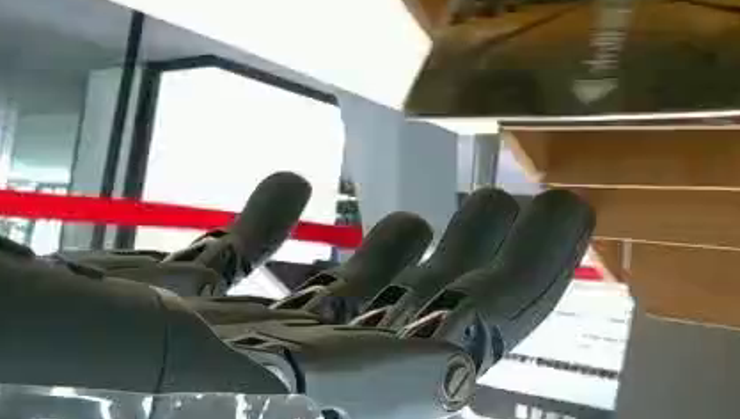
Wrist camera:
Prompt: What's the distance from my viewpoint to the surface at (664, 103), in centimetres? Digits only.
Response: 8.5

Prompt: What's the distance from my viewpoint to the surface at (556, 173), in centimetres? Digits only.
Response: 18.1

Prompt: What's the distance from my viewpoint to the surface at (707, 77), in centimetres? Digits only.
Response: 8.4

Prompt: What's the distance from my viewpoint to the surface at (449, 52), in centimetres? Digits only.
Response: 10.7

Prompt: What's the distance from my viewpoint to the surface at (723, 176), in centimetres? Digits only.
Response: 15.8

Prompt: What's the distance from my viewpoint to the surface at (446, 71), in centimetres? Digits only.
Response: 10.5

